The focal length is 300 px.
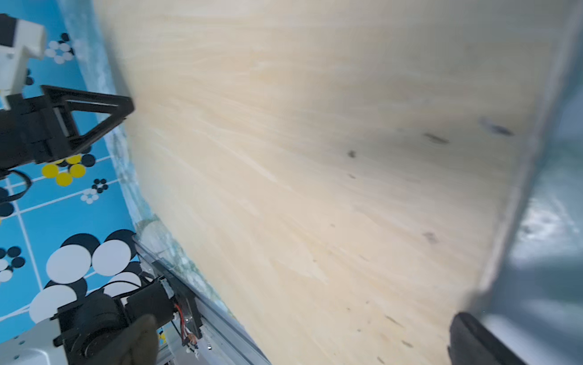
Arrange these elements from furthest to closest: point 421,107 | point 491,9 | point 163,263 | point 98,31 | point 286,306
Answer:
1. point 163,263
2. point 98,31
3. point 286,306
4. point 421,107
5. point 491,9

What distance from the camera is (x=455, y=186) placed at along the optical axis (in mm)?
94

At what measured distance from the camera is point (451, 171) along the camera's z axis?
0.093 m

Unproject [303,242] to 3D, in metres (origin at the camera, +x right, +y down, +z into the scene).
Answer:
(0.007, 0.029, 0.162)

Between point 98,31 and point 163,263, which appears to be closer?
point 98,31

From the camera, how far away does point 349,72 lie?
108mm

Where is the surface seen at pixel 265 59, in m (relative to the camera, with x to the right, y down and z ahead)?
(-0.012, -0.055, 0.139)

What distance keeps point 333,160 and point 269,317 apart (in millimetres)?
143

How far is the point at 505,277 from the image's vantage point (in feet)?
0.298

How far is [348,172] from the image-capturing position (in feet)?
0.405

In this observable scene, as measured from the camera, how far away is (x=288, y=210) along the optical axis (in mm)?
163

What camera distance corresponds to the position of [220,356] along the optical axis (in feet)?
1.231

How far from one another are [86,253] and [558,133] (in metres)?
0.812

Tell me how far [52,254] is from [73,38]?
1.351 ft

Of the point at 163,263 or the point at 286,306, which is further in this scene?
the point at 163,263

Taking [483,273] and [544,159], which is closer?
[544,159]

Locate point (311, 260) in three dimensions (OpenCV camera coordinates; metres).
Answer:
(0.011, 0.038, 0.161)

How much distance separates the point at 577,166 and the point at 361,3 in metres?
0.073

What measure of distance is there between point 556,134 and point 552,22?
24 millimetres

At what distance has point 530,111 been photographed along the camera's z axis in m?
0.073

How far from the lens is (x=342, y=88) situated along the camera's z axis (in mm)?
112

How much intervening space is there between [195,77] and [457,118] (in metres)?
0.166

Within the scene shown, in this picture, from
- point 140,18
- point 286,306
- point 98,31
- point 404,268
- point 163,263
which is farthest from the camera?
point 163,263
